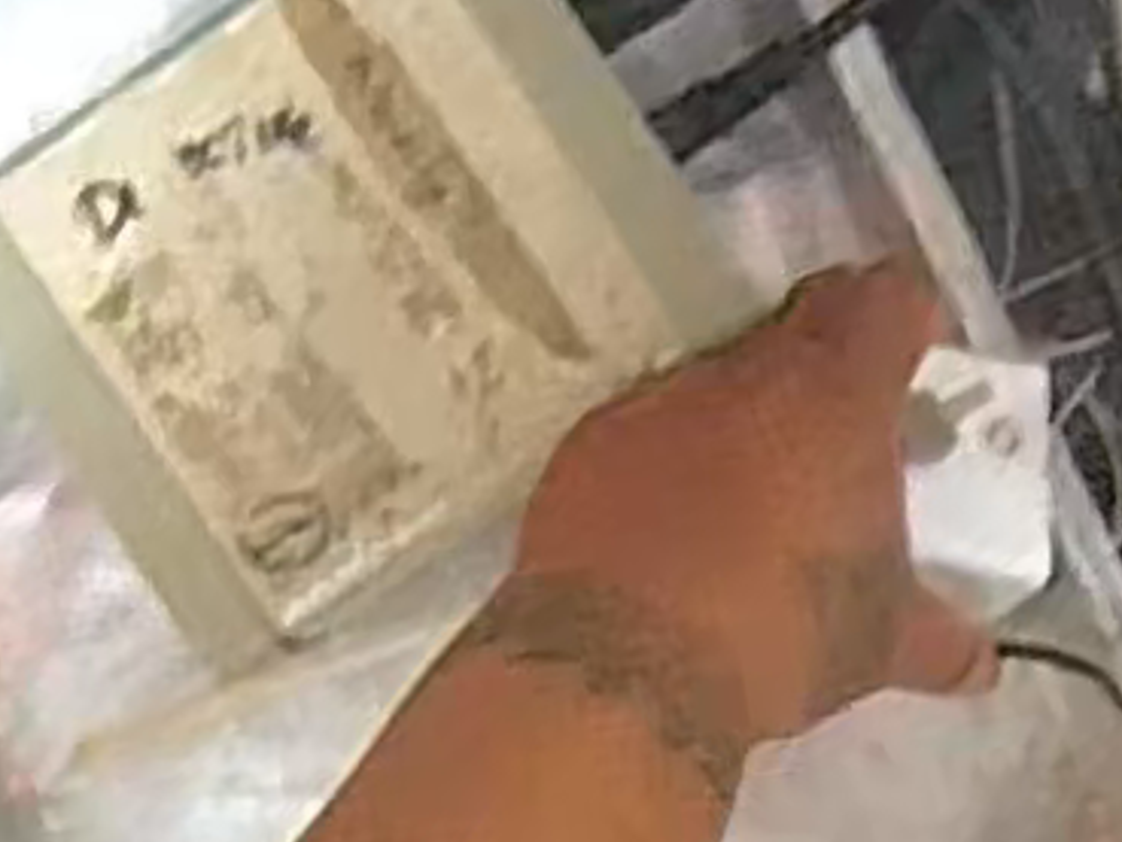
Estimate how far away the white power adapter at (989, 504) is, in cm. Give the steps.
Edge pixels: (978, 350), (978, 624)
Actual size ≈ 6.6 cm
Size in pixels = 624 - 350 = 274 px
Focal length ≈ 1990 px
Distance = focal length * actual size / size in pixels = 1990 * 6.6 / 274 = 47.9 cm
